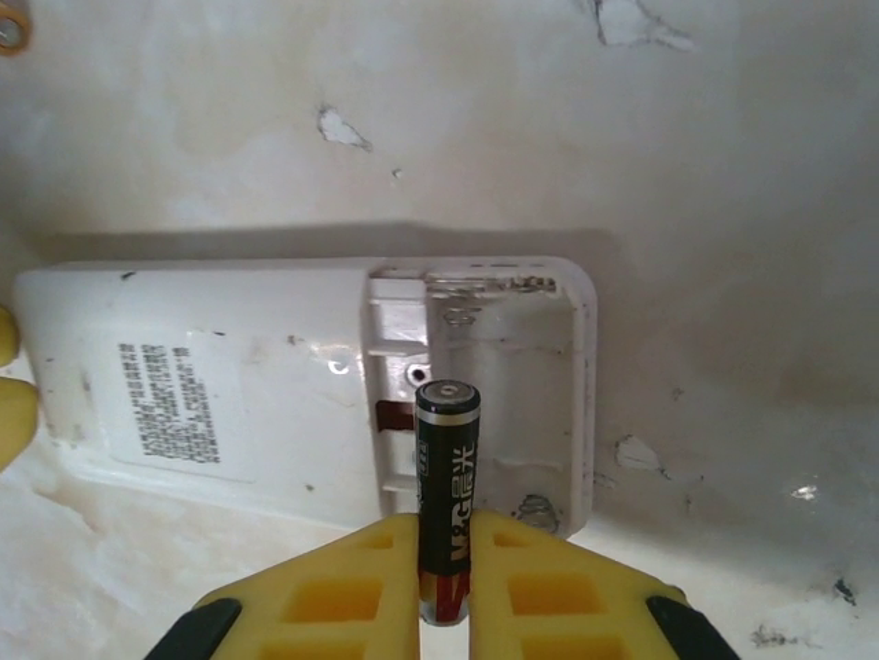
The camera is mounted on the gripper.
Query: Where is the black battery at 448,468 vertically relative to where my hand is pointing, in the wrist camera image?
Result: up by 1.7 cm
